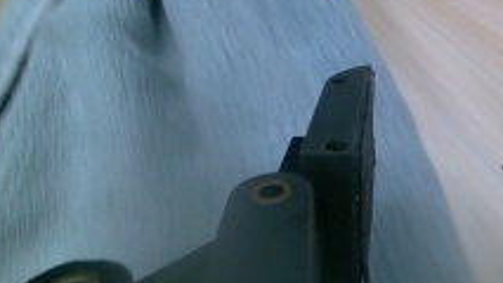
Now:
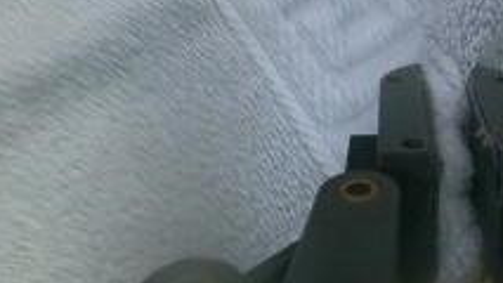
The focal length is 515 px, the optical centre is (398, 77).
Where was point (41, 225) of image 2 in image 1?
out of view
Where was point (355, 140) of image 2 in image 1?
on the gripper
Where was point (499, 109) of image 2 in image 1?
on the gripper
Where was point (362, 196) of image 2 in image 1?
on the gripper
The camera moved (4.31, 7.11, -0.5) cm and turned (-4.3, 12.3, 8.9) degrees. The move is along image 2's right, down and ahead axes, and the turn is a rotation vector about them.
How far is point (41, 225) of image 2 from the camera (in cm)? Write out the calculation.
In image 1: out of view, so can't triangulate
Depth ≈ 11.4 cm
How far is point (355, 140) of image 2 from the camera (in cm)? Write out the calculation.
In image 1: it moves with the camera, so can't triangulate
Depth ≈ 8.5 cm
